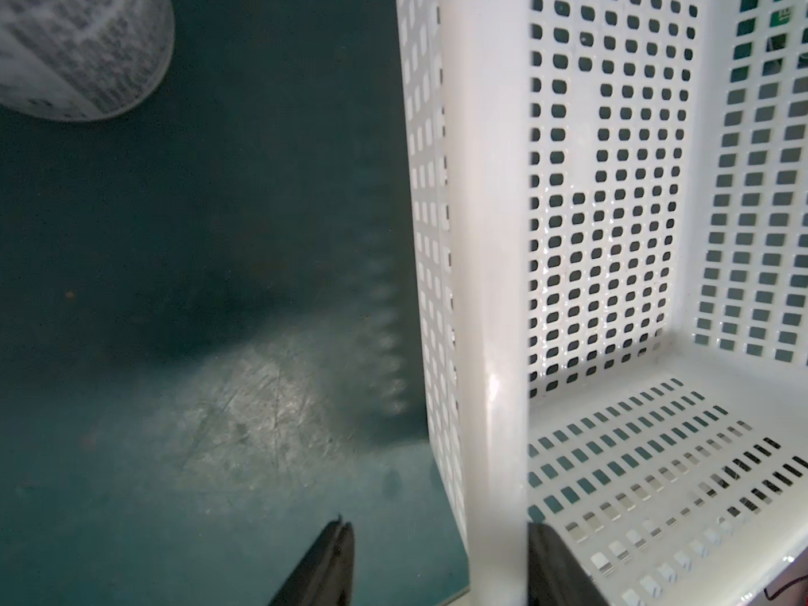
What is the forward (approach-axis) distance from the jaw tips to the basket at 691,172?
About 7.1 inches.

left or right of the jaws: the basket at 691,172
Pretty sure it's right.

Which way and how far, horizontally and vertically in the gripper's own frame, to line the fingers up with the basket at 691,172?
Go 5.9 inches to the right and 2.5 inches up.

